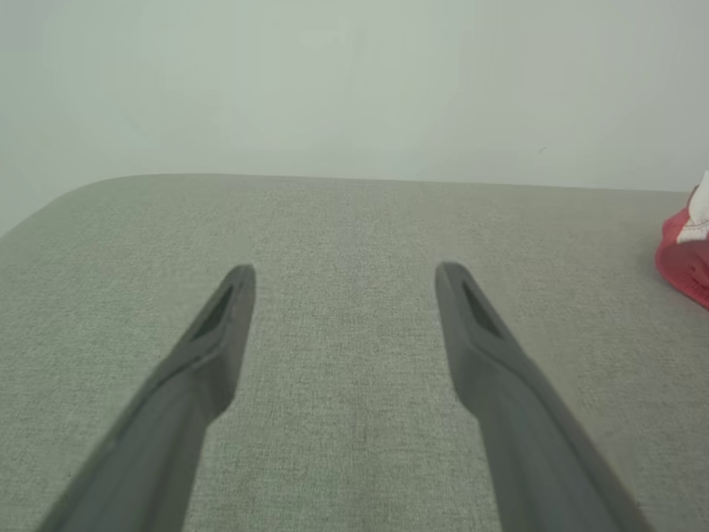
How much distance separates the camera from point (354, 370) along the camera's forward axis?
0.242 meters

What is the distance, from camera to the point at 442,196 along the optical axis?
43.9cm

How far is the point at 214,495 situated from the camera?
189mm

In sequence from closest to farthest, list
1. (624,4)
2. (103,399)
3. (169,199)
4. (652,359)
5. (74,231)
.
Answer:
(103,399) < (652,359) < (74,231) < (169,199) < (624,4)

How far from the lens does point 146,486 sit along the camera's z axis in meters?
0.059

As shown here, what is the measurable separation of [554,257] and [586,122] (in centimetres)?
38.0

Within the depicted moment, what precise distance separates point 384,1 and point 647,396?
1.680 feet

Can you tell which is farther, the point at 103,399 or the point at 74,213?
the point at 74,213

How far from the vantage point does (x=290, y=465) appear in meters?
0.200

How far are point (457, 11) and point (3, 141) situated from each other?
647 millimetres

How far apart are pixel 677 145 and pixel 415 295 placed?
0.575m

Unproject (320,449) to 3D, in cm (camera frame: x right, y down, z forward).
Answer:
(-1.6, 8.5, 20.7)

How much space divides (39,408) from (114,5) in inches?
20.76

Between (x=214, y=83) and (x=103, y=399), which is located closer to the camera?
(x=103, y=399)

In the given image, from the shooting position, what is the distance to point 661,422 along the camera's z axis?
0.224 m

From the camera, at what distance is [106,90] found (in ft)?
1.912

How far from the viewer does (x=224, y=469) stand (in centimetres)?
19.8

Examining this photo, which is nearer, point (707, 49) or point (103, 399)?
point (103, 399)

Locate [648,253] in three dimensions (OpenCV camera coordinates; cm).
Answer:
(22.9, -1.0, 35.1)

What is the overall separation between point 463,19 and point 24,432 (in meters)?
0.600

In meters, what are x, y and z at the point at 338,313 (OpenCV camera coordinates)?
(-0.010, 0.029, 0.277)

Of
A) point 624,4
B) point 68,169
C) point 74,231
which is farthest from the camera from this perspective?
point 68,169

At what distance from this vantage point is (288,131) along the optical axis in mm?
617
